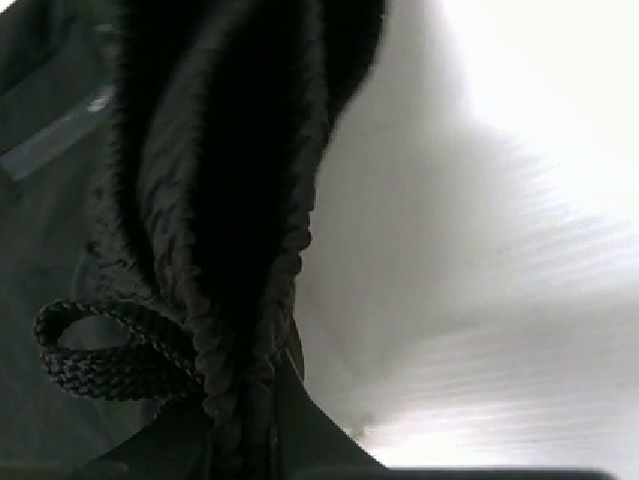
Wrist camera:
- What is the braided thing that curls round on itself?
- It is a loop of dark woven cord or strap.
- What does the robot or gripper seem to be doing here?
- Handling a dark fabric item
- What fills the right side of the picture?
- A plain, whitish surface
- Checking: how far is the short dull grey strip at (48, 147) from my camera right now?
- 27.6 centimetres
